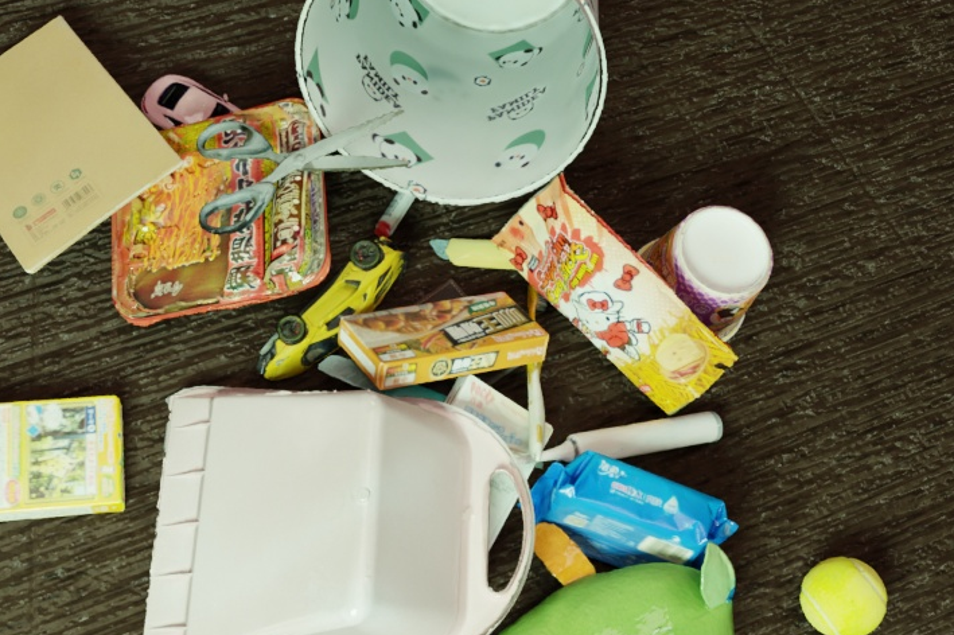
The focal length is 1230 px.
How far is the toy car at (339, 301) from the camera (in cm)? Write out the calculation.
Opposite edges: (392, 247), (265, 379)
Real span ≈ 14.8 cm
Apparent span = √((392 − 265)² + (379 − 247)²) = 183 px
Depth = focal length × real span / apparent span = 1230 × 14.8 / 183 = 99.5 cm
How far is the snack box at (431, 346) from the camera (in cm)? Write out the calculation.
Opposite edges: (349, 355), (539, 323)
Real span ≈ 15.3 cm
Apparent span = √((539 − 349)² + (355 − 323)²) = 193 px
Depth = focal length × real span / apparent span = 1230 × 15.3 / 193 = 97.5 cm
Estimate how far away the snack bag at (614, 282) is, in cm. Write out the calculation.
Opposite edges: (521, 207), (706, 391)
Real span ≈ 21.2 cm
Apparent span = √((706 − 521)² + (391 − 207)²) = 261 px
Depth = focal length × real span / apparent span = 1230 × 21.2 / 261 = 99.9 cm
